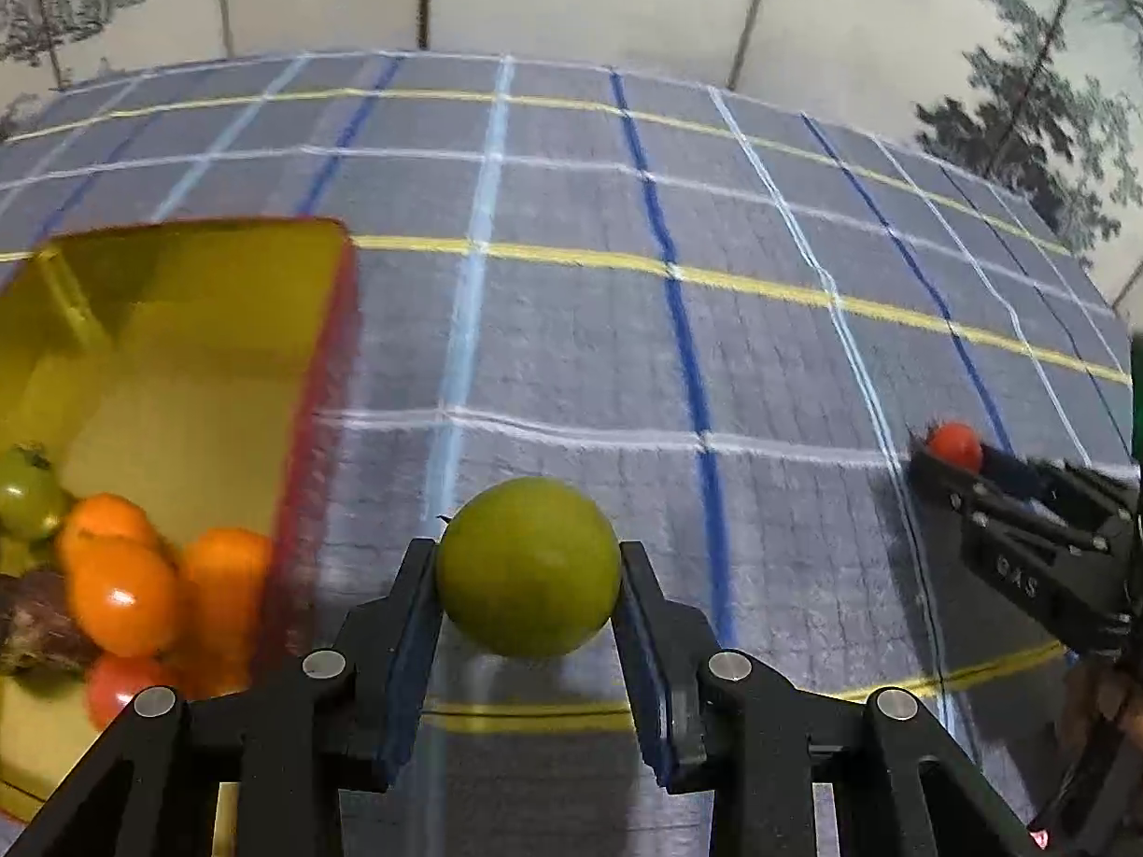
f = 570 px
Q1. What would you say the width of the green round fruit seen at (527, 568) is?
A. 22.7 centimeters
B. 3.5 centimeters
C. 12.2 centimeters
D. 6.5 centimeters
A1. B. 3.5 centimeters

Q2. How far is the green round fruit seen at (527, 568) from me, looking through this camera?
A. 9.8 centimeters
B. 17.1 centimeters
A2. A. 9.8 centimeters

